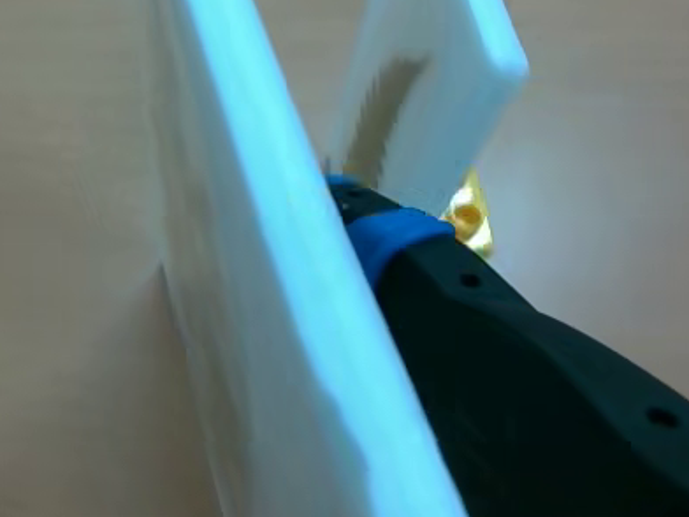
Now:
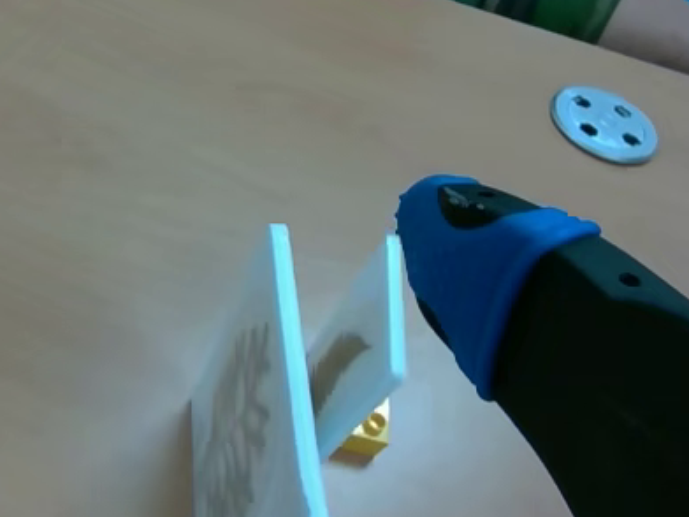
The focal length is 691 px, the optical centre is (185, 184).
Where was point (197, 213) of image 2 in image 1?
[125, 3]
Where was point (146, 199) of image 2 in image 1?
[48, 4]
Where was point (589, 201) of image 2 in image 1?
out of view
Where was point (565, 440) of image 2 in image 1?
on the gripper
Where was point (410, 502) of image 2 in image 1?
hidden
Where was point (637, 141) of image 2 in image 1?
out of view
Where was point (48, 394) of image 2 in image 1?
out of view
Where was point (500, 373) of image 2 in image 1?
on the gripper
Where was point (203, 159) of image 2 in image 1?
out of view
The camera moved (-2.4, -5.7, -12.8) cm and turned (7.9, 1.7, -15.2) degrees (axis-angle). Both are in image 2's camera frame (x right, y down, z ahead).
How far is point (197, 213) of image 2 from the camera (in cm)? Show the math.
Same point in image 1: (125, 3)
Lens distortion: small
With the camera's turn undone = (125, 3) rotated by (-7.9, -1.7, 15.2) degrees = (142, 89)
Parallax in y = 89 - 213 = -124 px
Pixels from centre = 89 - 184 = -95 px
Depth = (focal length · move down - pixels from centre · move ahead) / parallax = (691 · (-5.7) - (-95) · (-12.8)) / (-124) = (-3938.7 - 1216) / (-124) = -5154.7 / (-124) = 41.6 cm
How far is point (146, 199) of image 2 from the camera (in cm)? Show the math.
Same point in image 1: (48, 4)
Lens distortion: small
With the camera's turn undone = (48, 4) rotated by (-7.9, -1.7, 15.2) degrees = (70, 70)
Parallax in y = 70 - 199 = -129 px
Pixels from centre = 70 - 184 = -114 px
Depth = (focal length · move down - pixels from centre · move ahead) / parallax = (691 · (-5.7) - (-114) · (-12.8)) / (-129) = (-3938.7 - 1459.2) / (-129) = -5397.9 / (-129) = 41.8 cm
